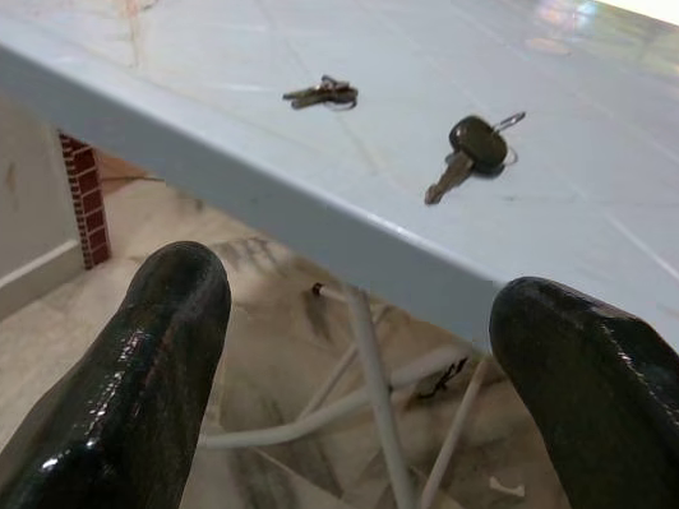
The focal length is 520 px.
What's the range from the camera to pixel (84,291)? In centimeters, please.
Answer: Seen from the camera, pixel (84,291) lies at a depth of 111.1 centimeters.
What's the range from the camera to pixel (463,203)? In centimeters, please.
Answer: Seen from the camera, pixel (463,203) lies at a depth of 26.3 centimeters.
What's the range from the camera to pixel (664,186)? In centimeters, please.
Answer: Seen from the camera, pixel (664,186) lies at a depth of 31.7 centimeters.
What's the range from the camera to pixel (483,292)? In centimeters, please.
Answer: Seen from the camera, pixel (483,292) lies at a depth of 22.1 centimeters.
What's the range from the camera to pixel (463,504)? In centimeters, please.
Answer: Seen from the camera, pixel (463,504) lies at a depth of 90.9 centimeters.
